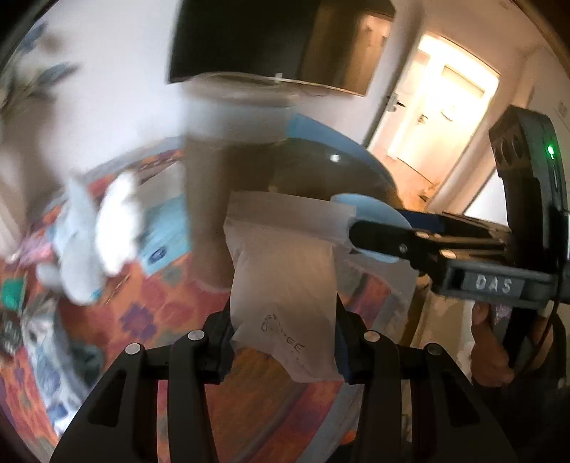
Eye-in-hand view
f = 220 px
Q: Can you tell how far pixel (229, 106) is from the camera? (in centimeters) Tell me briefly.
A: The depth of pixel (229, 106) is 9 cm.
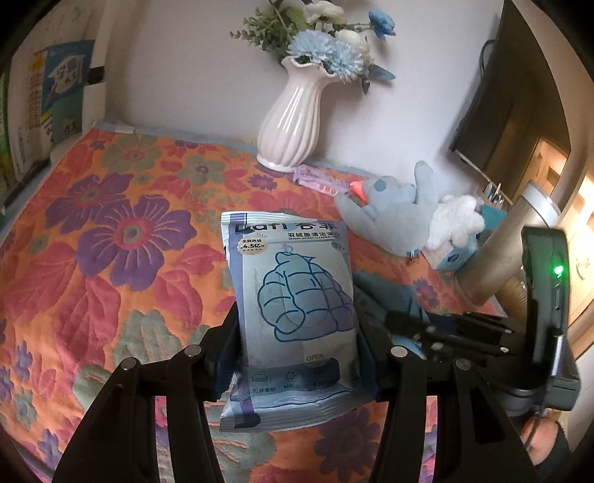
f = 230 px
Q: Can you tell how far pixel (365, 337) is from the camera? (in centimeters) Tell me briefly.
A: The depth of pixel (365, 337) is 9 cm.
